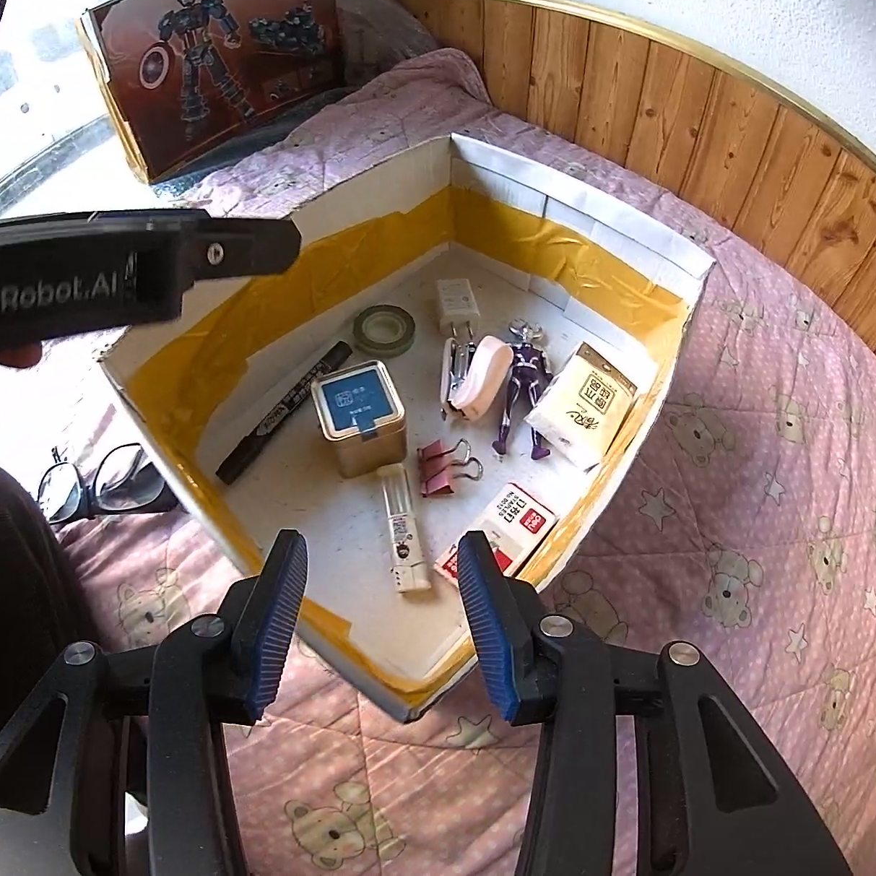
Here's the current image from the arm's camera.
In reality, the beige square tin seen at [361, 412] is 4.9 cm wide.
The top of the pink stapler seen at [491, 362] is 3.6 cm above the bed.
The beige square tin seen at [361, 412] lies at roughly 25.5 cm from the camera.
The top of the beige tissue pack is 3.3 cm above the bed.
